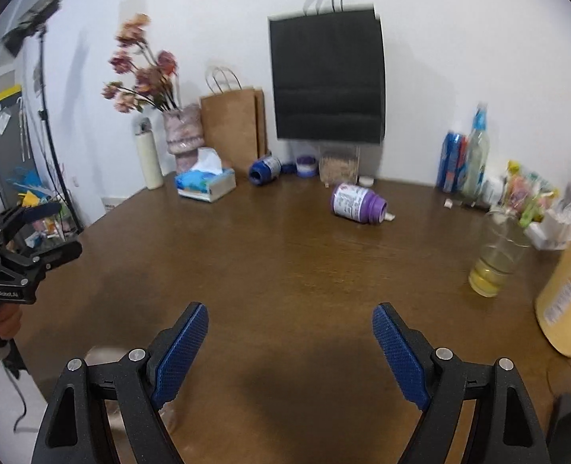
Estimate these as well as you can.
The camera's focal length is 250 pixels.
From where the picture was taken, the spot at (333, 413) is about 18.1 centimeters away.
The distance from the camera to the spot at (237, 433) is 16.8 centimeters.
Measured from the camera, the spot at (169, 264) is 38.6 centimeters away.
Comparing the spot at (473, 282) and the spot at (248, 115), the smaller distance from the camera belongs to the spot at (473, 282).
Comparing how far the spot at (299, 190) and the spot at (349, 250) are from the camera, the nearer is the spot at (349, 250).
